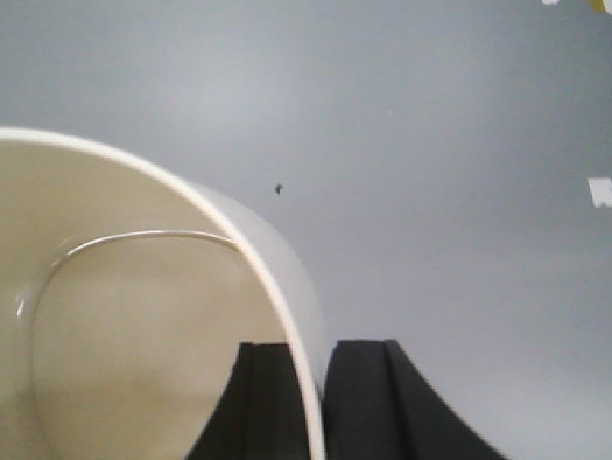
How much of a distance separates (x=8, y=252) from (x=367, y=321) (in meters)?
1.05

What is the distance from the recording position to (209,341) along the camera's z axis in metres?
0.17

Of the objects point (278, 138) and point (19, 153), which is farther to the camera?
point (278, 138)

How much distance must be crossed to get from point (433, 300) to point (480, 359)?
0.479 ft

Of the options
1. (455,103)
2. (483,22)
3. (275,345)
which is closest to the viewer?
(275,345)

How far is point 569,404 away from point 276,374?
1096 millimetres

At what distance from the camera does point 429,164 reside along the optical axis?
4.434 ft

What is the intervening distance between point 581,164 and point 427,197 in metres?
0.36

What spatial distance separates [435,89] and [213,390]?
137.8 centimetres

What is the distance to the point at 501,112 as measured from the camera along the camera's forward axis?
4.133ft

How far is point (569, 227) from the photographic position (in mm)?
1108

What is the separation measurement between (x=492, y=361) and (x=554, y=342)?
0.13 m

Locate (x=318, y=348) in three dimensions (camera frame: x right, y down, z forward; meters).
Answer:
(0.002, 0.021, 0.102)

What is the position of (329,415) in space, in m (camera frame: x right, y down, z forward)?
(0.004, 0.028, 0.089)

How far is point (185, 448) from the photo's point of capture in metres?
0.16

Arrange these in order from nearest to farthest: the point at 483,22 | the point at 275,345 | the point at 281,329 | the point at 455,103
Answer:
1. the point at 275,345
2. the point at 281,329
3. the point at 483,22
4. the point at 455,103

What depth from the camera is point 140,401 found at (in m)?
0.17

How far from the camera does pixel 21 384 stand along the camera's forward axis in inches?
6.36

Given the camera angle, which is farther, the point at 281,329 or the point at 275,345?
the point at 281,329

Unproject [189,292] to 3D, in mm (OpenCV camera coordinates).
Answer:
(-34, 18, 167)

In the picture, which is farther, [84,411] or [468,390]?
[468,390]

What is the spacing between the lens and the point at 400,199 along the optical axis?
131.0cm

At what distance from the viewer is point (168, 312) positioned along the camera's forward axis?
16.8 cm
